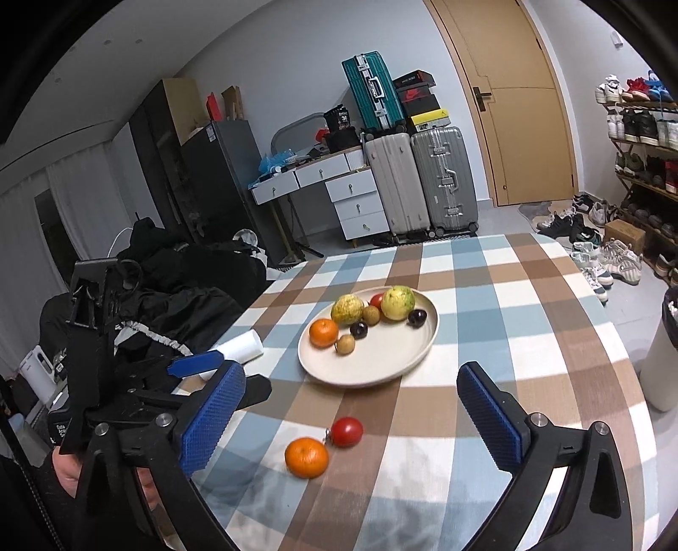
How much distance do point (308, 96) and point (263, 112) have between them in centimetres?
54.8

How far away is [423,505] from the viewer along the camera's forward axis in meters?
0.164

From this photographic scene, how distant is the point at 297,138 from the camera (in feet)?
7.182

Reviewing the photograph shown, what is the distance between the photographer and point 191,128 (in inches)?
81.24

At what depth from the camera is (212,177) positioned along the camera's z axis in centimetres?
205.5

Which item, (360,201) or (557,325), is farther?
(360,201)

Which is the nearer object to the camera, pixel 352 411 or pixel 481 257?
pixel 352 411

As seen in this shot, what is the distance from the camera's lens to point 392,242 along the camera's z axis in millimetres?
2060

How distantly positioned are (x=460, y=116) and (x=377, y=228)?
1.448 metres

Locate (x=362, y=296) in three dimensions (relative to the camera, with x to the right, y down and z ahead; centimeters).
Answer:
(2.1, 0.6, 46.1)

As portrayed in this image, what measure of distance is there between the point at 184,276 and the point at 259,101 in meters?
2.470

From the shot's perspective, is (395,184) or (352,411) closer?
(352,411)

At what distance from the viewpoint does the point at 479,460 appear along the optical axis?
182mm

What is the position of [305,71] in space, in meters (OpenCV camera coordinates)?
(-0.459, -2.224, 1.879)

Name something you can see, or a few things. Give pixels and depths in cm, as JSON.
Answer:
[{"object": "tomato", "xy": [346, 432], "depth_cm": 23.6}]

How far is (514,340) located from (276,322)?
440mm

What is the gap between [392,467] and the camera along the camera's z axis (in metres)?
0.209

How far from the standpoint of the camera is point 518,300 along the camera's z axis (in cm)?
34.5
